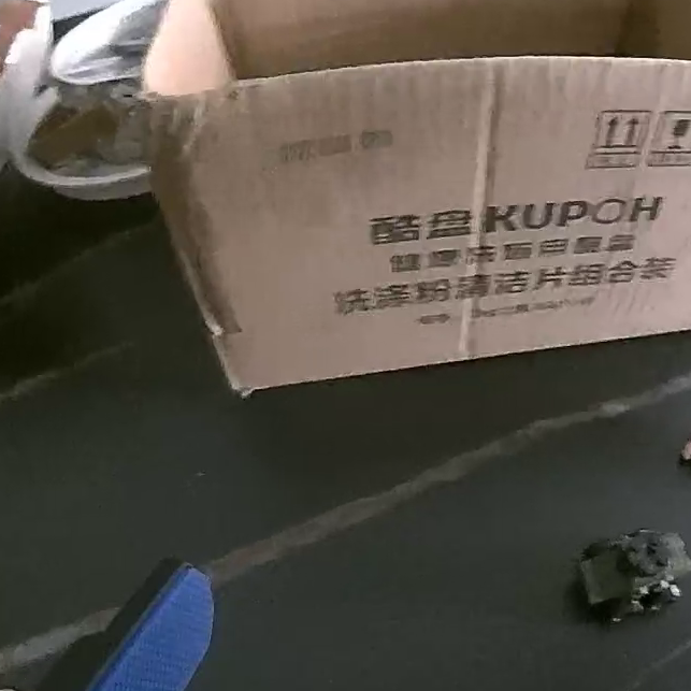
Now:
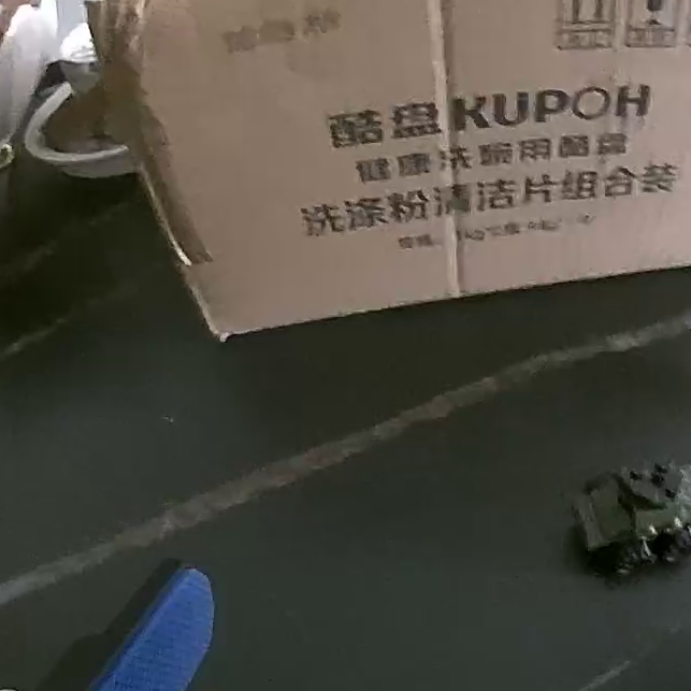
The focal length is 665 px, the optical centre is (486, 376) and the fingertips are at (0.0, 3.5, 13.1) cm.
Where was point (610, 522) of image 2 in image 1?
[609, 583]
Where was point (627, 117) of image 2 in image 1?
[638, 222]
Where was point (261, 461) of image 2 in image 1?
[290, 520]
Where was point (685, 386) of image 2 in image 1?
[665, 452]
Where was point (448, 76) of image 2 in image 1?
[486, 189]
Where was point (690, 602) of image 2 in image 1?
[673, 641]
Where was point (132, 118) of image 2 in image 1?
[179, 209]
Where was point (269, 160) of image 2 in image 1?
[310, 253]
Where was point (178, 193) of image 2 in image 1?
[218, 277]
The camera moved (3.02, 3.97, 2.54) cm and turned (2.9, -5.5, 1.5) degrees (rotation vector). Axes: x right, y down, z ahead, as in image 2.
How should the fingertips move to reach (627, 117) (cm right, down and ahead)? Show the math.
In image 1: (638, 222)
Lens distortion: too large to triangulate
Estimated depth ≈ 20.7 cm
Right of the camera ≈ 4.7 cm
Down from the camera ≈ -8.7 cm
From the fingertips = (right, down, depth) − fingertips = (4.7, -8.7, 20.7) − (0.0, 3.5, 13.1) = (4.7, -12.2, 7.6) cm
Between the fingers? no
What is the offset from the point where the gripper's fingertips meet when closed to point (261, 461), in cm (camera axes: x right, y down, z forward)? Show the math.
In image 1: (290, 520)
Lens distortion: small
Corrected for the turn = (290, 520) rotated by (-2.9, 5.5, -1.5) degrees = (360, 556)
Disparity in x = 360 − 261 = 99 px
Pixels from centre = 360 − 486 = -126 px
Depth = (focal length × move right − pixels from centre × move ahead) / disparity = (665 × 3.02 − (-126) × 2.54) / 99 = (2008.3 − (-320.04)) / 99 = 2328.34 / 99 = 23.5 cm
Right of the camera ≈ -8.3 cm
Down from the camera ≈ 3.2 cm
From the fingertips = (right, down, depth) − fingertips = (-8.3, 3.2, 23.5) − (0.0, 3.5, 13.1) = (-8.3, -0.3, 10.4) cm
Between the fingers? no
